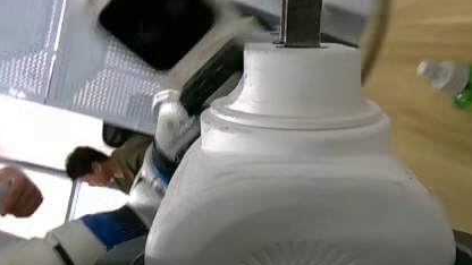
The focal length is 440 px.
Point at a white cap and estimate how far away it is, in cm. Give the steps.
Location: (449, 77)
Edge pixels: (443, 61), (443, 91)
Size in the image = 91 - 61 = 30 px
Real size ≈ 2.5 cm
Depth = focal length × real size / size in the image = 440 × 2.5 / 30 = 36.7 cm
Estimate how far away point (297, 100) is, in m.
0.075
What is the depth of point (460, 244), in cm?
8.3
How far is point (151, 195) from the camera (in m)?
0.361
